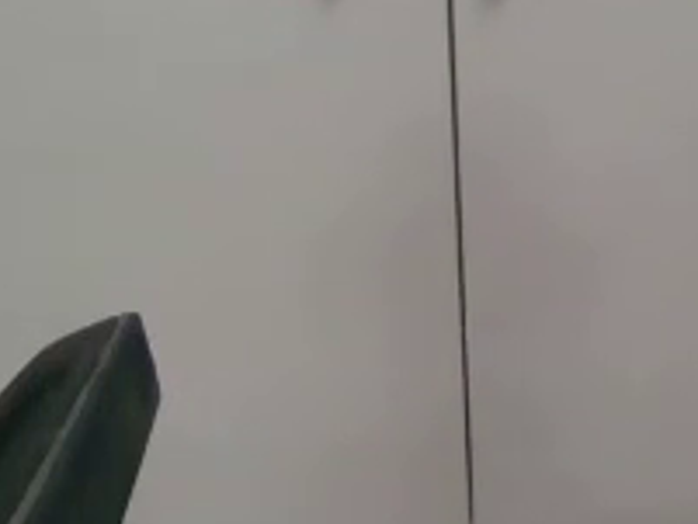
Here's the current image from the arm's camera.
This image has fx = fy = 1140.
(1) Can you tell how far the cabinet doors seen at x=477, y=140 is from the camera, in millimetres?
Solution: 634 mm.
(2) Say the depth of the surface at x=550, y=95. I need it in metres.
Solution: 0.612 m.
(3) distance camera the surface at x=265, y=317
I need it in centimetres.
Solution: 72.9 cm.
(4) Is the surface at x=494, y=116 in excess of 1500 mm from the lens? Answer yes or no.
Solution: No.
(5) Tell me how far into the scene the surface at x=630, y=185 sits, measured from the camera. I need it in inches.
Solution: 25.1 in.
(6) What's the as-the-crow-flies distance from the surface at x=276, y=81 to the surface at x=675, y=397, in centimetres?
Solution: 33.0 cm.
